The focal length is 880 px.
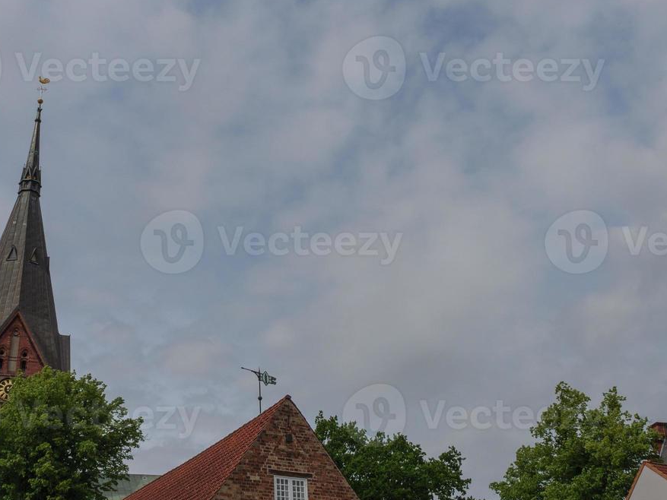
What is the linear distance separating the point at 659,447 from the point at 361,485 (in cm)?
2443

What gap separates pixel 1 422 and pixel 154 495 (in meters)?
11.6

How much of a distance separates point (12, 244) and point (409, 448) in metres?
47.1

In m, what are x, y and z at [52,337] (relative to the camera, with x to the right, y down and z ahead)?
(-24.77, 7.70, 78.00)

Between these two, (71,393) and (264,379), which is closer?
(264,379)

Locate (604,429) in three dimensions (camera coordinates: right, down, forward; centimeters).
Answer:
(1542, 1025, 4917)

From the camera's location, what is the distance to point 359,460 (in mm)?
48334

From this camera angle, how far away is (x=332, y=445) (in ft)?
163

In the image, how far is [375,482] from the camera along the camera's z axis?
47.9 metres

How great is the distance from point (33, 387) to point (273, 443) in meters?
18.5

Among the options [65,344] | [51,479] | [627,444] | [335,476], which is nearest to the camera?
[335,476]

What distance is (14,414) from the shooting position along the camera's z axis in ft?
130

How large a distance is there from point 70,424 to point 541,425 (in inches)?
1071

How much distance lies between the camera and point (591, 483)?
47634 mm

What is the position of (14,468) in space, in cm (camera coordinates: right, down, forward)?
(-1352, 927, 3744)

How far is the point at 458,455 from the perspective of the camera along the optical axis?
5204 centimetres

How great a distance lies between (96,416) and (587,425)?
1080 inches

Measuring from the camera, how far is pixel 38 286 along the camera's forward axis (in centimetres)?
7977

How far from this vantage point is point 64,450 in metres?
40.1

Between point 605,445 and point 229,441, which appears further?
point 605,445

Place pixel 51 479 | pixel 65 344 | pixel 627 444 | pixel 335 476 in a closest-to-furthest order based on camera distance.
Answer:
pixel 335 476 < pixel 51 479 < pixel 627 444 < pixel 65 344

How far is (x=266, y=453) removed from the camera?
2675 cm

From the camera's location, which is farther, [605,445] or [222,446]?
[605,445]
